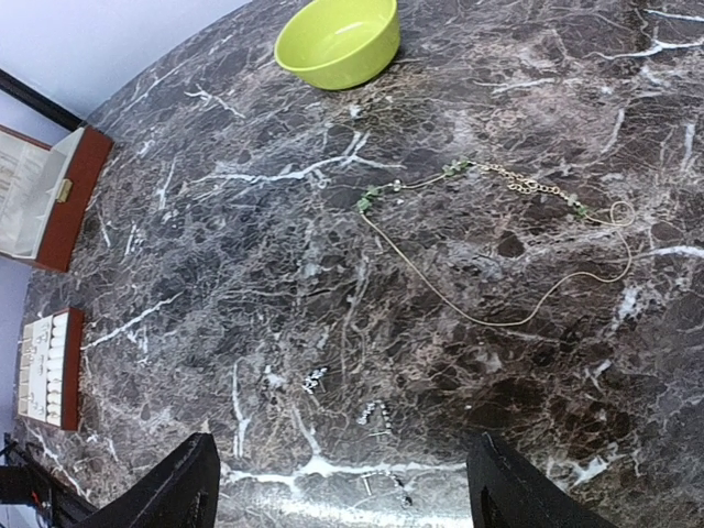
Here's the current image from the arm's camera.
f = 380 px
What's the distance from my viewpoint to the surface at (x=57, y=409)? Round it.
35 centimetres
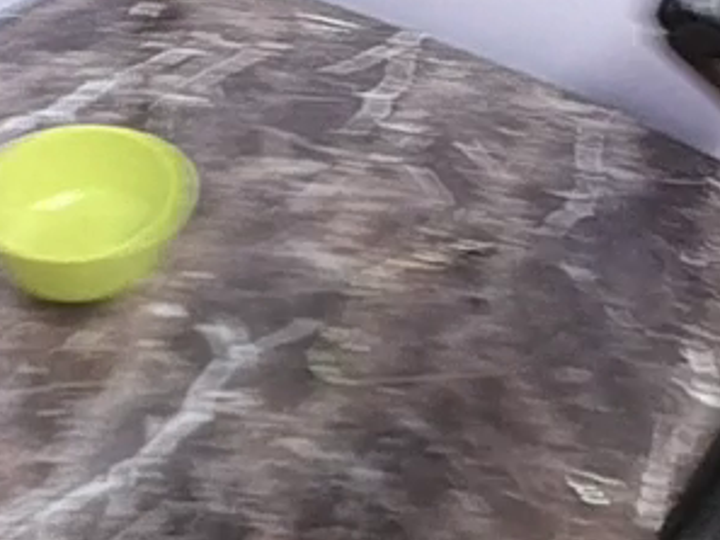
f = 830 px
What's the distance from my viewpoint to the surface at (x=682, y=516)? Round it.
16 centimetres
